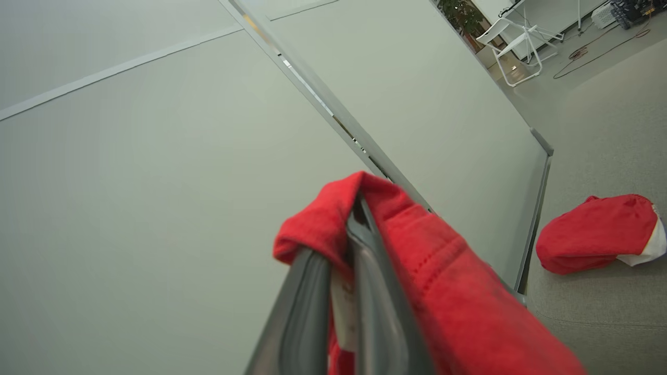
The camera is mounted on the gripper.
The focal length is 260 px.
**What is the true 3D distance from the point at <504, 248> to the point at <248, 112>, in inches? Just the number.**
35.2

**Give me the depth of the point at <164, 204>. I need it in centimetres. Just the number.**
43.6

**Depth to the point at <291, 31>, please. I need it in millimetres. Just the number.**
762

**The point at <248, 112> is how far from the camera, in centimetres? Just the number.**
58.9

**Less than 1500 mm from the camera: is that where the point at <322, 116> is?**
yes

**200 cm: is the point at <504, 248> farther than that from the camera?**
no

